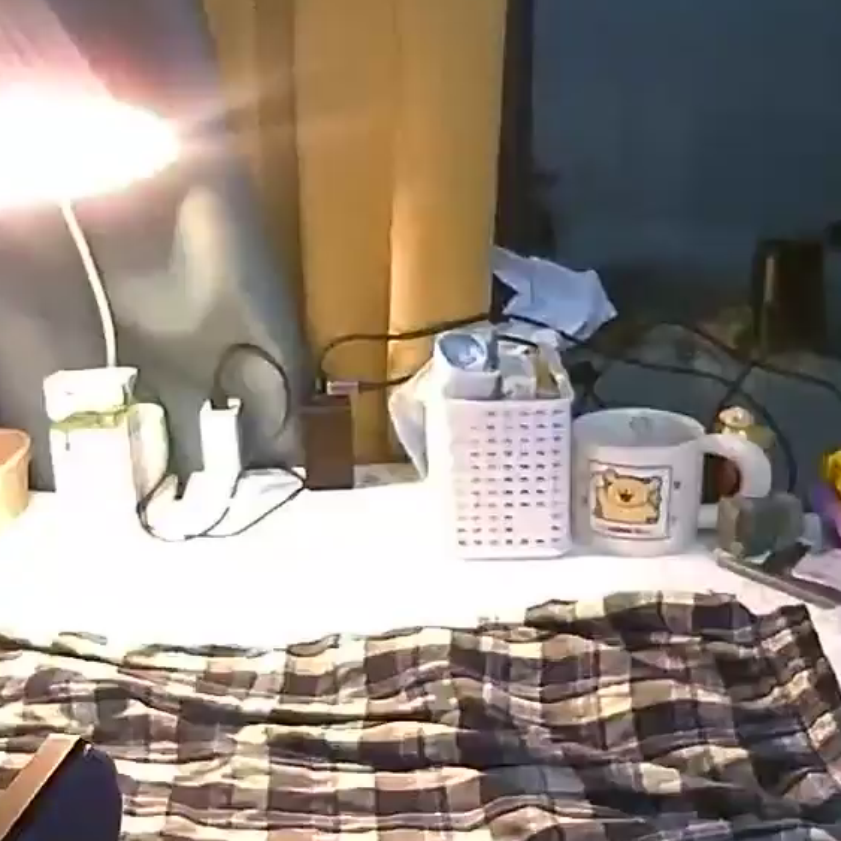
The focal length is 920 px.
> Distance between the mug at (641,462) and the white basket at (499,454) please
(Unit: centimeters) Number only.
9.5
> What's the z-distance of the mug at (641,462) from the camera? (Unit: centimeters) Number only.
61.4
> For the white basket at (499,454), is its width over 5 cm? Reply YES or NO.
YES
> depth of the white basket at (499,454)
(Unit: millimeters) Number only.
607
